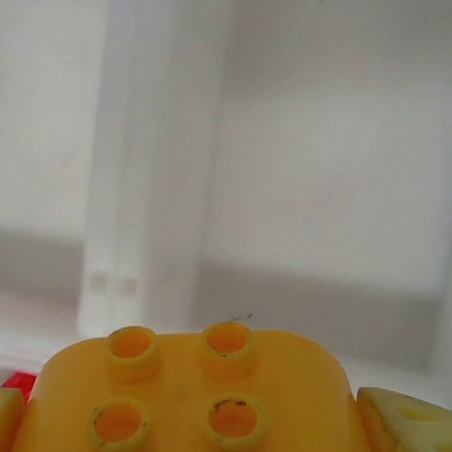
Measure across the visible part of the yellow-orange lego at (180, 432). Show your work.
True size: about 5.4 cm
Opposite edges: (18, 432), (363, 432)
Size in pixels = 363 - 18 = 345 px
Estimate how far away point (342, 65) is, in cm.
20.0
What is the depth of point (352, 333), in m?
0.208
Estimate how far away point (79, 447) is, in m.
0.069
